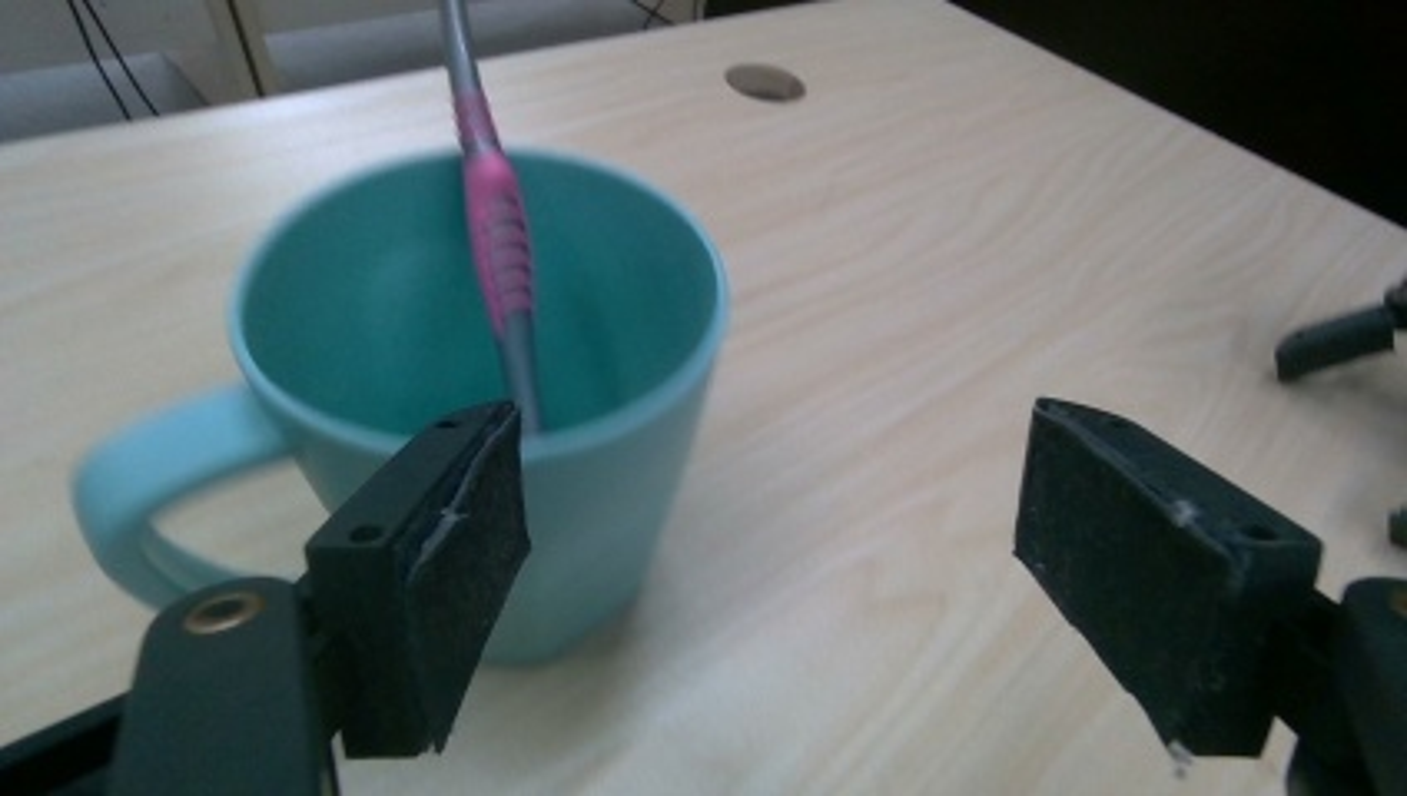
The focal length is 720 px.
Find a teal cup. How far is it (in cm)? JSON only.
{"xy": [360, 320], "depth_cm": 15.8}
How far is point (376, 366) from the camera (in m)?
0.168
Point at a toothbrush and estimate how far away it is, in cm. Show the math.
Location: (496, 217)
Edge pixels: (470, 220), (522, 211)
Span in the image = √((522 − 470)² + (220 − 211)²) = 53 px
Real span ≈ 1.1 cm
Depth = focal length × real span / span in the image = 720 × 1.1 / 53 = 14.9 cm
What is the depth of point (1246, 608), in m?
0.064
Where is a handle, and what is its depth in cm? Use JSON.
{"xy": [214, 439], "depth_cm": 12.2}
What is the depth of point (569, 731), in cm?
17.6
